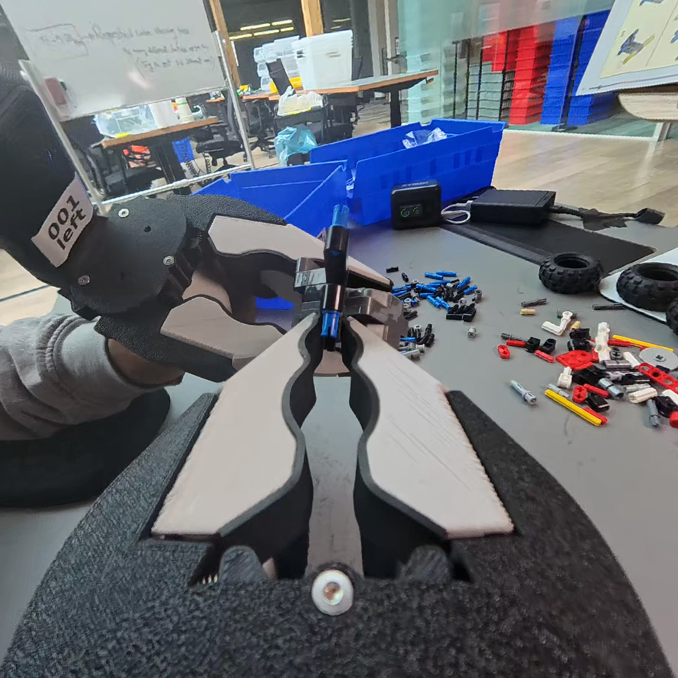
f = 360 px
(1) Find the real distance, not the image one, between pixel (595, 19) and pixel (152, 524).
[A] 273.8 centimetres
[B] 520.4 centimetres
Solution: B
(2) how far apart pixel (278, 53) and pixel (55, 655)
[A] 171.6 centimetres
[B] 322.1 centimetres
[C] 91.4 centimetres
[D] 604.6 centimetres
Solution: D
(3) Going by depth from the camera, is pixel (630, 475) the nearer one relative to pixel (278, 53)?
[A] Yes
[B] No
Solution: A
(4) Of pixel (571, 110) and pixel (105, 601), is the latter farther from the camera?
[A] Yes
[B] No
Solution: B
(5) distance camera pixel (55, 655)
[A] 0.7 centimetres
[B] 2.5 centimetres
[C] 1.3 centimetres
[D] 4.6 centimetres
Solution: D
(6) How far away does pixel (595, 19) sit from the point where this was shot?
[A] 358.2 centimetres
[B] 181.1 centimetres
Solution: A
